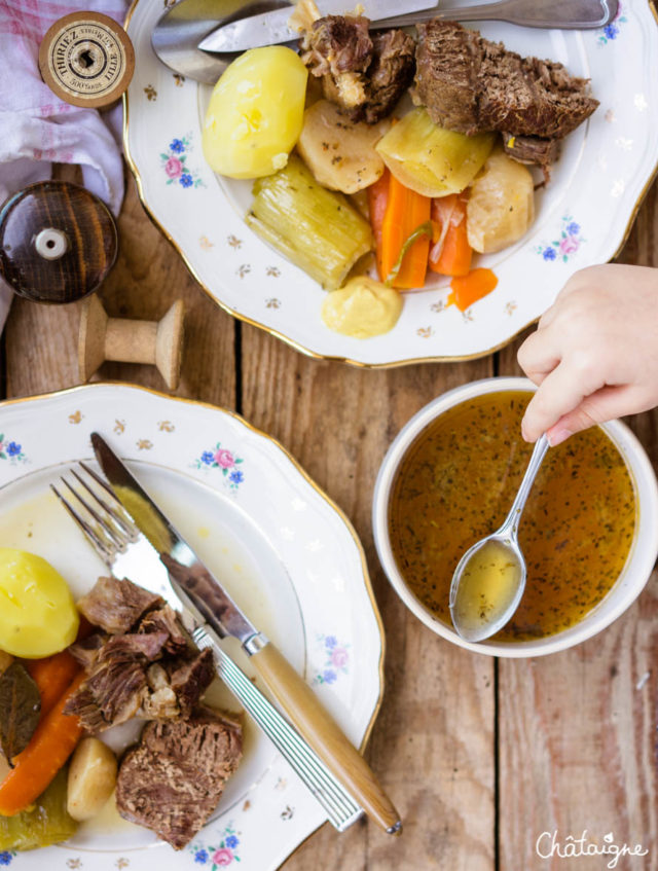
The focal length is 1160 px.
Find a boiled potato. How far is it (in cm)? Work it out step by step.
Position in the image: (255, 113)
Edge pixels: (230, 177), (284, 46)
Apparent span = √((284 − 230)² + (177 − 46)²) = 142 px
Physical span ≈ 6.0 cm
Depth = focal length × physical span ÷ apparent span = 1160 × 6.0 ÷ 142 = 49.0 cm
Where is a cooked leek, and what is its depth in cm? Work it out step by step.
Position in the image: (309, 223)
Edge pixels: (258, 179), (354, 263)
Apparent span = √((354 − 258)² + (263 − 179)²) = 128 px
Physical span ≈ 5.6 cm
Depth = focal length × physical span ÷ apparent span = 1160 × 5.6 ÷ 128 = 50.8 cm
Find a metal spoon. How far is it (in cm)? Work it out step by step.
Position in the image: (495, 569)
Edge pixels: (468, 639), (544, 435)
Apparent span = √((544 − 468)² + (639 − 435)²) = 218 px
Physical span ≈ 9.6 cm
Depth = focal length × physical span ÷ apparent span = 1160 × 9.6 ÷ 218 = 51.1 cm
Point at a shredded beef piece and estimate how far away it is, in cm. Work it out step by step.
Position in the image: (496, 86)
Edge pixels: (417, 60), (588, 115)
Apparent span = √((588 − 417)² + (115 − 60)²) = 180 px
Physical span ≈ 7.7 cm
Depth = focal length × physical span ÷ apparent span = 1160 × 7.7 ÷ 180 = 49.6 cm
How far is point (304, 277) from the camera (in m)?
0.52
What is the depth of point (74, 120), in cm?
51.7
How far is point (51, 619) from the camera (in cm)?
50.2
